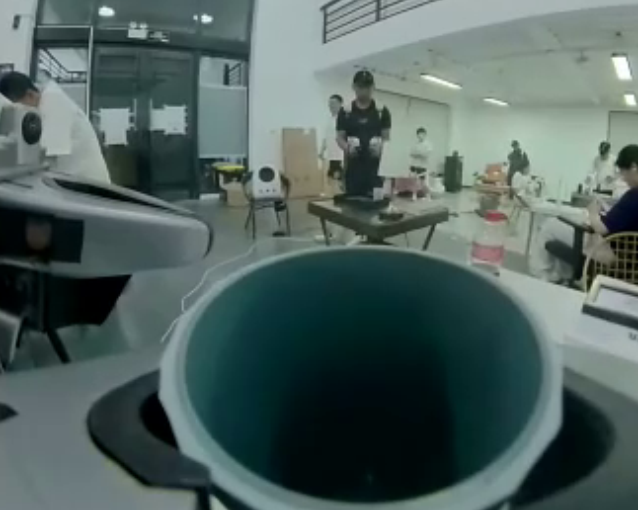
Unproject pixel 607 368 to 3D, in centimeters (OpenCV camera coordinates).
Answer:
(35.2, 16.6, 27.5)

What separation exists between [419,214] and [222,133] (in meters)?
4.412

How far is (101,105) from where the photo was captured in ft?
12.035

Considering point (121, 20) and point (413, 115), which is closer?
point (121, 20)

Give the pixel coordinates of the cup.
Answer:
[350, 390]

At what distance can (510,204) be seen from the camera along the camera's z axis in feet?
16.361

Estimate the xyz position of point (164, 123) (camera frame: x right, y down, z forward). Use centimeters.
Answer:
(-251.5, -197.3, 424.7)

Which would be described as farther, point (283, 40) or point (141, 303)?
point (283, 40)

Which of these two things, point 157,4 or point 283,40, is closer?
point 157,4

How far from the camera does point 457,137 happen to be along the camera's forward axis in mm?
6044

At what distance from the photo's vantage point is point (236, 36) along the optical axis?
4.210m

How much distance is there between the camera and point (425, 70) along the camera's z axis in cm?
423.2

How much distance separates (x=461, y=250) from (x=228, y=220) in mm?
2849

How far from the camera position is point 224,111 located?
4668 mm

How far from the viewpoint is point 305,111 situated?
16.557 feet

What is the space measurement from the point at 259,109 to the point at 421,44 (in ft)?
9.400

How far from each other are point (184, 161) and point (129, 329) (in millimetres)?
3729

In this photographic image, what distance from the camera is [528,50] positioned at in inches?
100.00
